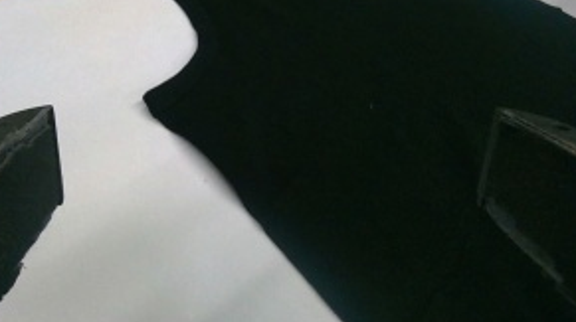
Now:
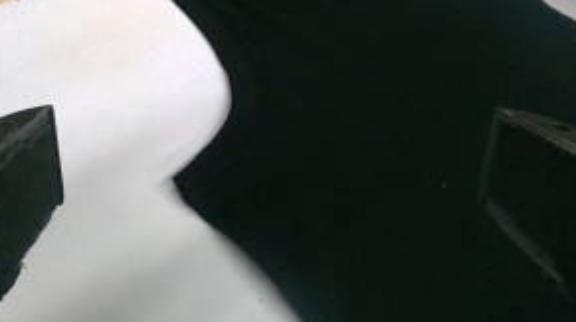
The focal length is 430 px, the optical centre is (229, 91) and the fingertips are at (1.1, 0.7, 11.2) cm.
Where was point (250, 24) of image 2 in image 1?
out of view
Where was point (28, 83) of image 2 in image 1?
[40, 42]
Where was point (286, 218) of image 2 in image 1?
[233, 125]
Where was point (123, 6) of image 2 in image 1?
out of view
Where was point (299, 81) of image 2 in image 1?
[257, 36]
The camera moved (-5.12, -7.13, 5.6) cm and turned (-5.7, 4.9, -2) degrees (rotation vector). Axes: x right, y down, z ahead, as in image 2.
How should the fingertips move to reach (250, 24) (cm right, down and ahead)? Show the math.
Same point in image 1: out of view, so can't triangulate
Depth: about 30.9 cm
Right of the camera = (x - centre x) * depth / focal length = (250 - 229) * 30.9 / 430 = 1.5 cm
Down from the camera = (y - centre y) * depth / focal length = (24 - 91) * 30.9 / 430 = -4.8 cm
From the fingertips = (right, down, depth) - fingertips = (1.5, -4.8, 30.9) - (1.1, 0.7, 11.2) = (0.4, -5.5, 19.7) cm
If I closed now, would that point be between the fingertips? no
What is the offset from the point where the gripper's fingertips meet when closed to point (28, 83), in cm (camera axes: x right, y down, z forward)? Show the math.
Same point in image 1: (40, 42)
Lens distortion: small
Corrected for the turn = (40, 42) rotated by (5.7, -4.9, 2) degrees = (-7, -13)
Parallax in y = -13 - 83 = -96 px
Pixels from centre = -13 - 91 = -104 px
Depth = (focal length * move down - pixels from centre * move ahead) / parallax = (430 * (-7.13) - (-104) * 5.6) / (-96) = (-3065.9 - (-582.4)) / (-96) = -2483.5 / (-96) = 25.9 cm
Right of the camera = (x - centre x) * depth / focal length = (28 - 229) * 25.9 / 430 = -12.1 cm
Down from the camera = (y - centre y) * depth / focal length = (83 - 91) * 25.9 / 430 = -0.5 cm
From the fingertips = (right, down, depth) - fingertips = (-12.1, -0.5, 25.9) - (1.1, 0.7, 11.2) = (-13.2, -1.2, 14.7) cm
If I closed now, would that point be between the fingertips? no
